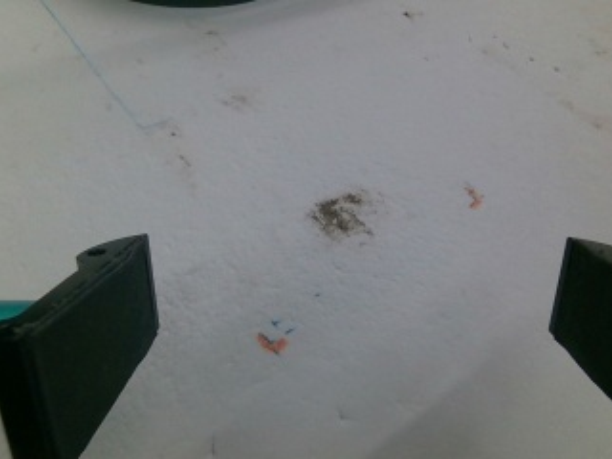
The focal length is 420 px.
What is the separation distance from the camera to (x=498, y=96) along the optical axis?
205 mm

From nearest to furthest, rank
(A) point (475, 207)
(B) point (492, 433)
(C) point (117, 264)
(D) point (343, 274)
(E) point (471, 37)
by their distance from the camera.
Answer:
(C) point (117, 264) → (B) point (492, 433) → (D) point (343, 274) → (A) point (475, 207) → (E) point (471, 37)

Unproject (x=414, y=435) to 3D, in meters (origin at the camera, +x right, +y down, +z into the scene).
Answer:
(0.029, 0.056, 0.112)

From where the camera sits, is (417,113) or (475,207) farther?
(417,113)

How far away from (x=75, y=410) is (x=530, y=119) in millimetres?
212

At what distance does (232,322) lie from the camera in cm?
12.5

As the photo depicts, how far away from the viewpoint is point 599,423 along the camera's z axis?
0.118 metres

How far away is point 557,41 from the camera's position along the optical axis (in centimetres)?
24.4

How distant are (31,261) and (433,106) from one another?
17.5cm

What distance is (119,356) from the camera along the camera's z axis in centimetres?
7.7

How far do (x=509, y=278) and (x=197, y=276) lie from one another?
10.7 cm

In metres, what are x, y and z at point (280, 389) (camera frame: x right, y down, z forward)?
(-0.007, 0.045, 0.116)

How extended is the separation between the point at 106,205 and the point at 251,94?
0.081 meters

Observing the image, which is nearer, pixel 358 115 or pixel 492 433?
pixel 492 433

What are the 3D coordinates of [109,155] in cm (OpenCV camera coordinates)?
(-7.5, -2.8, 15.8)

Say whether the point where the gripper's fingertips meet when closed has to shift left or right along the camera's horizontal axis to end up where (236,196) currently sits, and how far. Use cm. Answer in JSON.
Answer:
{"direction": "left", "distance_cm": 3.7}

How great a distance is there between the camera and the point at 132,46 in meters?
0.199

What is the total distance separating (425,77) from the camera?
20.8 cm

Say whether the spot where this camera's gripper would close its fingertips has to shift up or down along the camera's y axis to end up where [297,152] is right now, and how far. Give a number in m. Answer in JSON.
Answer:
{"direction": "up", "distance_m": 0.038}

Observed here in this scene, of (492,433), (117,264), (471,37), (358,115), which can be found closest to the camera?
(117,264)

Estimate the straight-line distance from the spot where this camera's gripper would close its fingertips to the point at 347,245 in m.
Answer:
0.033

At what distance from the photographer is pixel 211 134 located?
0.557 ft

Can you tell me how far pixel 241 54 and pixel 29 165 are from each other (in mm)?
108

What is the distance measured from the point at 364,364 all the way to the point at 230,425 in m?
0.041

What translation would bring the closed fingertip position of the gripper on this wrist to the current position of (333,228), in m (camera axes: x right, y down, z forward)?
(-0.002, -0.007, 0.037)

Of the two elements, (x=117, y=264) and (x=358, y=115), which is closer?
(x=117, y=264)

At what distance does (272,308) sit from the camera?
12.9cm
